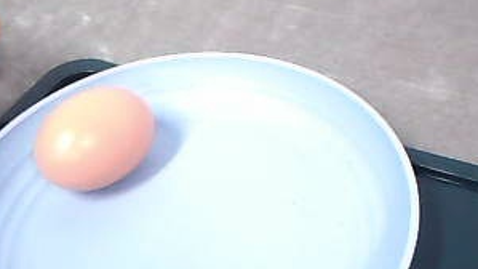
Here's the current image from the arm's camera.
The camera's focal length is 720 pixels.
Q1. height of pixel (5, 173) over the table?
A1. 2.2 cm

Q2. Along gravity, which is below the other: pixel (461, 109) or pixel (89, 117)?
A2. pixel (461, 109)

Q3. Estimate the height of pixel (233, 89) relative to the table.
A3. 2.0 cm

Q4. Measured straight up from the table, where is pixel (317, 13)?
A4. 0.0 cm

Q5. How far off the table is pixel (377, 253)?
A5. 1.8 cm

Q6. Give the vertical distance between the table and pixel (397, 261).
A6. 2.9 cm

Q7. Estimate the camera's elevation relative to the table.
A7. 25.5 cm

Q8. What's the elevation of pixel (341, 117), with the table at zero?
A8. 2.5 cm

